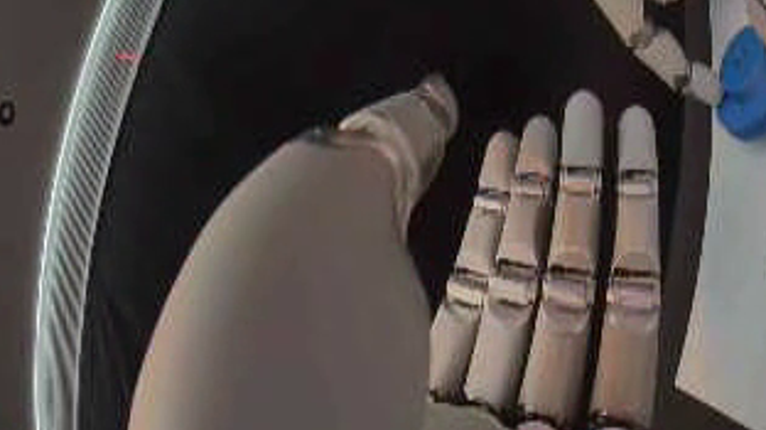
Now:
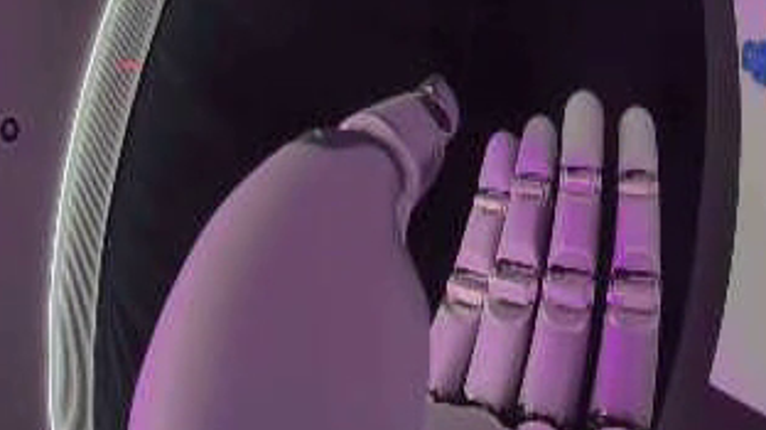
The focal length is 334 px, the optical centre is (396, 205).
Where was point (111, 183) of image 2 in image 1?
[105, 173]
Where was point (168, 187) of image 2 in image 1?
[163, 182]
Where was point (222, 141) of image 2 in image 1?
[219, 138]
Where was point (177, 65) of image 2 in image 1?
[176, 60]
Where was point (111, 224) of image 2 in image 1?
[104, 216]
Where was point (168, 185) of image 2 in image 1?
[163, 179]
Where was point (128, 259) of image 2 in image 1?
[120, 251]
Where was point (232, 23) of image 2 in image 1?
[232, 22]
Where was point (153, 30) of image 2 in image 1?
[152, 24]
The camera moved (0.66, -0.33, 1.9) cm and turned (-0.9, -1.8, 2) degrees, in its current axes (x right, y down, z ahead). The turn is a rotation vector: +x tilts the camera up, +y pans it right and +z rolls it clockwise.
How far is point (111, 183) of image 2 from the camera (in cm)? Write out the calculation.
In image 1: (105, 173)
Lens distortion: too large to triangulate
Depth by eye ≈ 109.0 cm
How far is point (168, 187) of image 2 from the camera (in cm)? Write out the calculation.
In image 1: (163, 182)
Lens distortion: too large to triangulate
Depth by eye ≈ 83.7 cm
